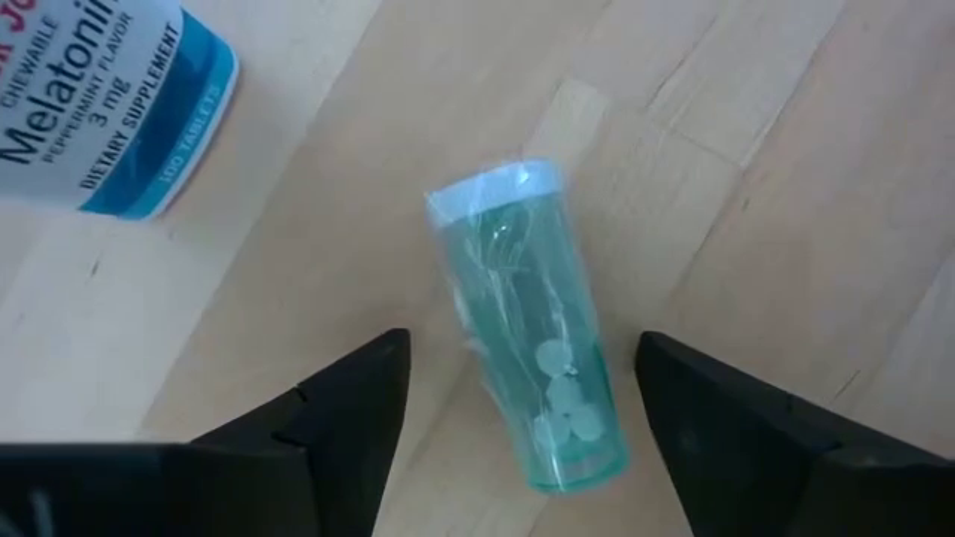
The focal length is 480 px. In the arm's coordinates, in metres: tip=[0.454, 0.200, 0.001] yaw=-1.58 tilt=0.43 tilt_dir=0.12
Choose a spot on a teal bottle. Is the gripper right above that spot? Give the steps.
Teal bottle: pixel (528, 364)
Where the gripper would land: (526, 357)
Error right in the image ≈ 0.000 m
Error up in the image ≈ -0.001 m
Image right, in the arm's axes = (cos(yaw), sin(yaw)) = (cos(-1.58), sin(-1.58)) = (-0.009, -1.000)
Image up, in the arm's axes = (-sin(yaw), cos(yaw)) = (1.000, -0.009)
Move = error right × image right + error up × image up = 0.000 × (-0.009, -1.000) + (-0.001) × (1.000, -0.009) = (-0.001, 0.000) m
Goal = tip + move = (0.454, 0.200) + (-0.001, 0.000) = (0.453, 0.200) m
Length of the move = √((-0.001)² + 0.000²) = 0.001 m
Lined up (within 0.02 m)? 0.001 < 0.02, so yes
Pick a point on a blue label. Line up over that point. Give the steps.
Blue label: pixel (105, 96)
Where the gripper would land: (526, 357)
Error right in the image ≈ -0.074 m
Error up in the image ≈ 0.048 m
Image right, in the arm's axes = (cos(yaw), sin(yaw)) = (cos(-1.58), sin(-1.58)) = (-0.009, -1.000)
Image up, in the arm's axes = (-sin(yaw), cos(yaw)) = (1.000, -0.009)
Move = error right × image right + error up × image up = -0.074 × (-0.009, -1.000) + 0.048 × (1.000, -0.009) = (0.049, 0.074) m
Goal = tip + move = (0.454, 0.200) + (0.049, 0.074) = (0.503, 0.274) m
Length of the move = √(0.049² + 0.074²) = 0.089 m
Lined up before moving (within 0.02 m)? 0.089 ≥ 0.02, so no
